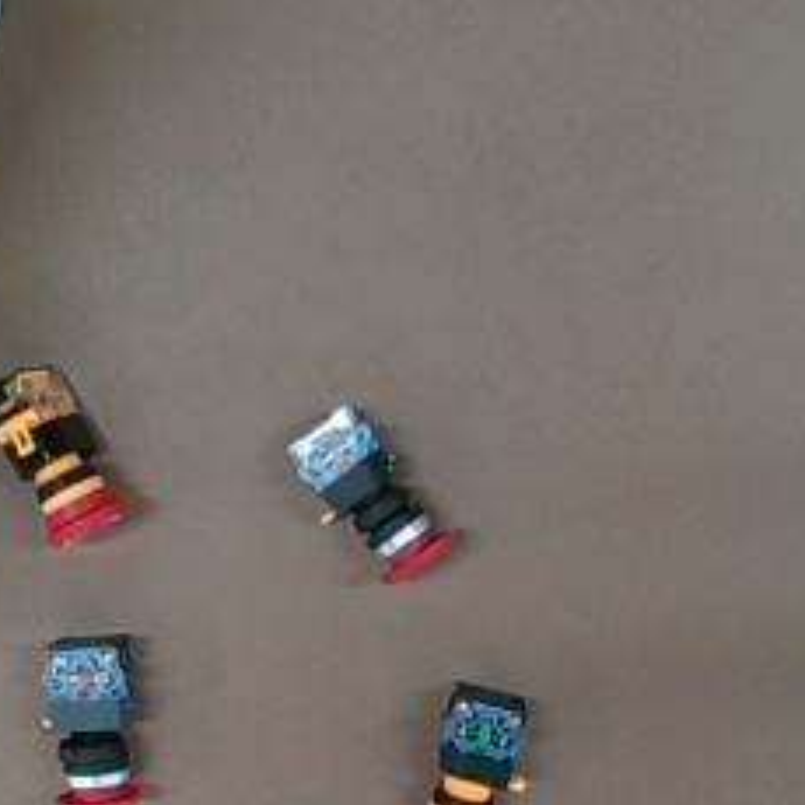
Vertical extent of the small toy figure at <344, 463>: 2 cm
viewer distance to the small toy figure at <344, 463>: 60 cm
